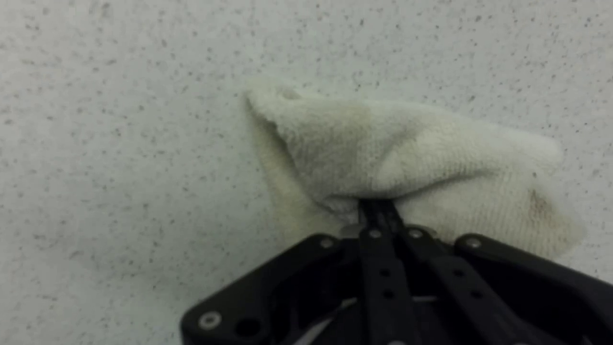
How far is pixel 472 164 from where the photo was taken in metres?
0.144

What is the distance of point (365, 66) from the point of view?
0.508ft

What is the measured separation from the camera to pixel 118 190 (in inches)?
6.17

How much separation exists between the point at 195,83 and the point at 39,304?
0.131 metres

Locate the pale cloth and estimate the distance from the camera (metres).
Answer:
(431, 149), 0.142 metres

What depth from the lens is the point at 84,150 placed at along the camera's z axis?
0.150 m

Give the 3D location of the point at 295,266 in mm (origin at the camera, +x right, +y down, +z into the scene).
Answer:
(-4, 28, 107)

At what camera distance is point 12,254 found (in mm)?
160

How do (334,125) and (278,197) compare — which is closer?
(334,125)

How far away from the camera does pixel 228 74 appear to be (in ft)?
0.487

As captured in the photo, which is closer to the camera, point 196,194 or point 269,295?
point 269,295

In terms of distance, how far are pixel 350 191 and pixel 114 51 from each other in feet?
0.367

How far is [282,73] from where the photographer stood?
5.95 inches

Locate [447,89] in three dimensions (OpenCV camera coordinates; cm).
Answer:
(6.4, -3.9, 16.2)

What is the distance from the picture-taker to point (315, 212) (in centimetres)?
16.3

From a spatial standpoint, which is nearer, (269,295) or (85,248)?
(269,295)

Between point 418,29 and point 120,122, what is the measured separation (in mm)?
133

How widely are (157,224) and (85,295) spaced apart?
2.03 inches
